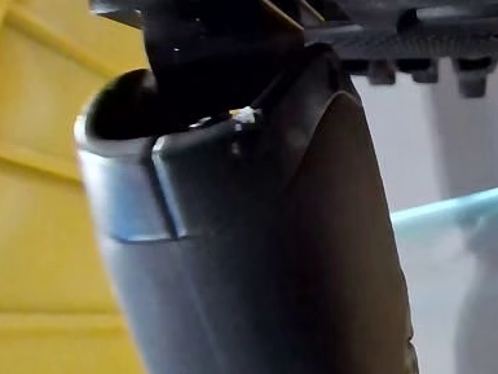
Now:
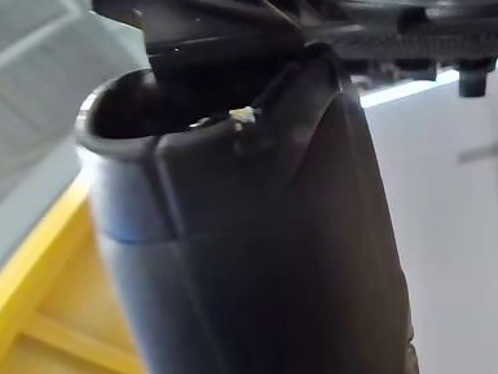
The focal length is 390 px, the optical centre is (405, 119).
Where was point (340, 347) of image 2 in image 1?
on the gripper
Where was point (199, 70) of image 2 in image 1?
on the gripper
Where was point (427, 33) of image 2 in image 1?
on the gripper
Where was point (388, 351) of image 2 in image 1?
on the gripper
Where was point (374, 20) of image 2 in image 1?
on the gripper
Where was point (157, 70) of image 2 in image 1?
on the gripper
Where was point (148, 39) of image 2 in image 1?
on the gripper
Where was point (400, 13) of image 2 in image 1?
on the gripper
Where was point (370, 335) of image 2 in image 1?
on the gripper
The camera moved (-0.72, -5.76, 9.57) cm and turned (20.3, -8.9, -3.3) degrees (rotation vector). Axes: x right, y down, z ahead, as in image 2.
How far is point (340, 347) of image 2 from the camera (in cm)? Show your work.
Match in image 1: it moves with the camera, so can't triangulate
Estimated depth ≈ 6.6 cm
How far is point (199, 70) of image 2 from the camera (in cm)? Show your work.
Match in image 1: it moves with the camera, so can't triangulate
Estimated depth ≈ 6.3 cm
